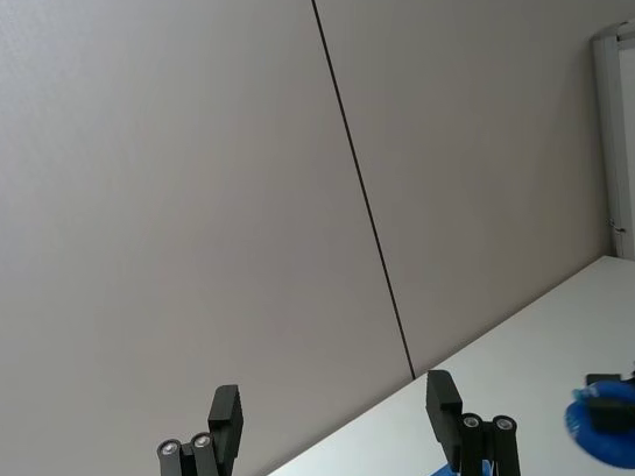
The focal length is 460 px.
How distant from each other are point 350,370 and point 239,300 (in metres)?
0.175

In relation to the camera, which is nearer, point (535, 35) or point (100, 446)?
point (100, 446)

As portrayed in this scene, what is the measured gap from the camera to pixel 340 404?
1.854 feet

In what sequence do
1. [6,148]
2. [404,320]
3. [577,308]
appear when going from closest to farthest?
[6,148] < [404,320] < [577,308]

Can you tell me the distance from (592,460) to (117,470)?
459mm

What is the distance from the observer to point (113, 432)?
442mm

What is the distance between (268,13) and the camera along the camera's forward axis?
46.3 centimetres

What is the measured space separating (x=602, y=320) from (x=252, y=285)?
477 mm

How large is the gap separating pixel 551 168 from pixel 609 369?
298 mm

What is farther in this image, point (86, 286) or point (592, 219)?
point (592, 219)

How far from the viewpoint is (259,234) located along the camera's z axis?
0.488 m

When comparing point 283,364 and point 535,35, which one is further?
point 535,35

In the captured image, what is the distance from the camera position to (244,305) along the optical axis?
490 mm

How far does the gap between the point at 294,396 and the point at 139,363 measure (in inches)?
7.12

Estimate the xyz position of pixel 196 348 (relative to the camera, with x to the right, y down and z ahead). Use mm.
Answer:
(-125, 114, 472)

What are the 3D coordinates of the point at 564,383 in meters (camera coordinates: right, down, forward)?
(0.288, 0.170, 0.530)

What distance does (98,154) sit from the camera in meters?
0.408

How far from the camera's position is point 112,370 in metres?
0.436

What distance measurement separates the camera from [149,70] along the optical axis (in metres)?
0.419

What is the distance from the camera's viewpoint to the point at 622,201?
0.706 m

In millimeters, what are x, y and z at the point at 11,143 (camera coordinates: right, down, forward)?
(-253, -78, 376)

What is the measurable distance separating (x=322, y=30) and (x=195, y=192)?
22.1 cm

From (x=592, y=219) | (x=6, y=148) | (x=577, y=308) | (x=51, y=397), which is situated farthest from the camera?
(x=592, y=219)
